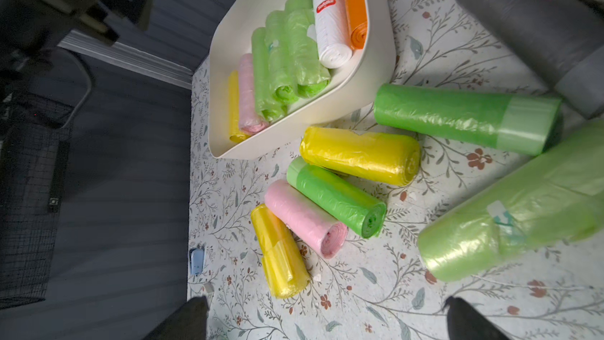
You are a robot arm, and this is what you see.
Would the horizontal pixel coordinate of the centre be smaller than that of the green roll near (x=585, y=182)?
yes
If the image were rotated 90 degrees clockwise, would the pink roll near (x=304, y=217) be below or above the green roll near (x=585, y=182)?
above
